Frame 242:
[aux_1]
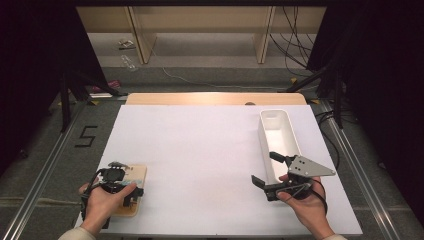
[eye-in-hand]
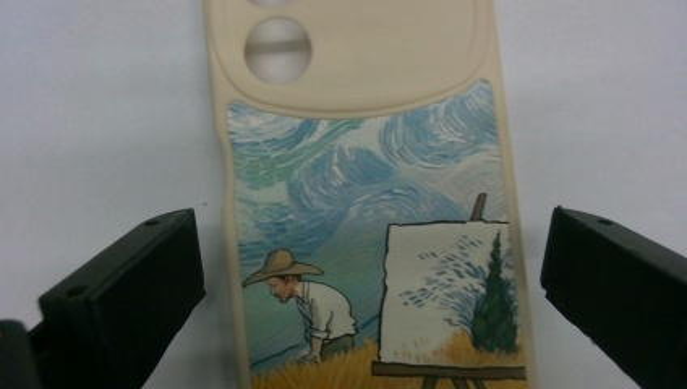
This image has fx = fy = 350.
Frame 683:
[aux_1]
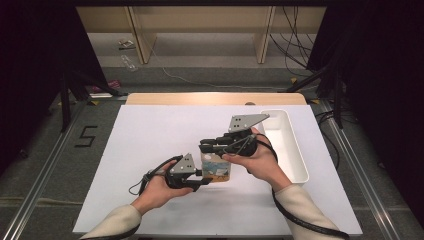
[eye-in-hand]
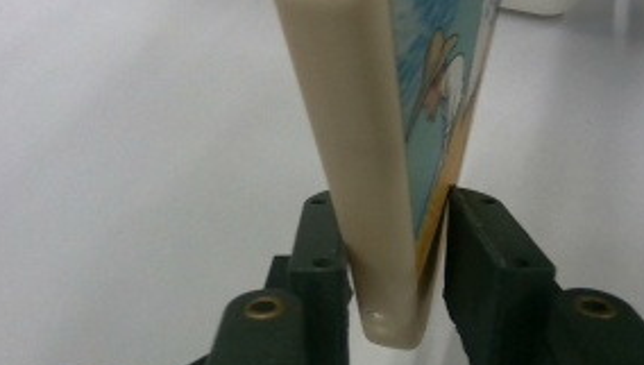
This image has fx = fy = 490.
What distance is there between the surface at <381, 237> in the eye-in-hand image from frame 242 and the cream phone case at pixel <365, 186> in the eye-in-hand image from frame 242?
About 1.5 centimeters.
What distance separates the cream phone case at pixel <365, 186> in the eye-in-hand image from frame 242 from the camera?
About 9.8 centimeters.
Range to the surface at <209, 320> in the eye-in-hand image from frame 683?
About 16.2 centimeters.
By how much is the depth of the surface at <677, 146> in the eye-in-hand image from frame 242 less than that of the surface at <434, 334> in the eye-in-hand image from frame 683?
4.1 centimeters.
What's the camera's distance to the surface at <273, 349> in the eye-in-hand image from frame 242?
About 9.5 centimeters.
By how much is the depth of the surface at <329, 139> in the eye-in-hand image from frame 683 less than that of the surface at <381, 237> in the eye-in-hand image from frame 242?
3.6 centimeters.
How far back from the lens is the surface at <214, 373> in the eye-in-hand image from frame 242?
About 10.1 centimeters.
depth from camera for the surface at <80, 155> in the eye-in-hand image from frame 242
About 10.2 centimeters.
